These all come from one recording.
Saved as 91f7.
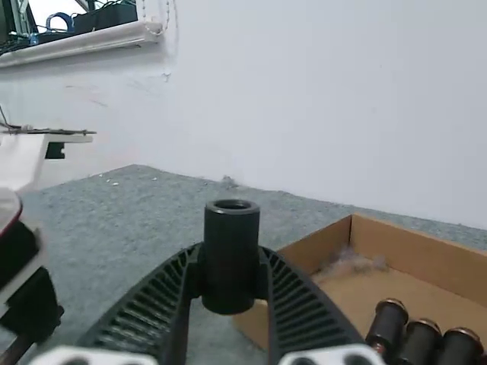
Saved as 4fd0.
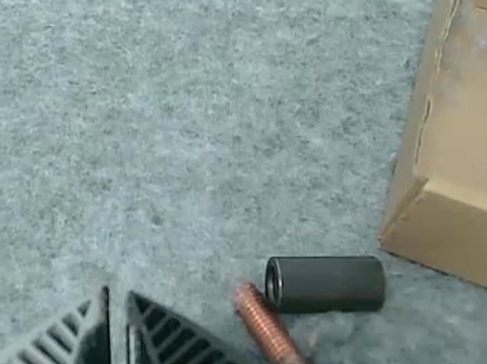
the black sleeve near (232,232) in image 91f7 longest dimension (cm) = 3.9
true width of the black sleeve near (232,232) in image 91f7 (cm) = 1.9
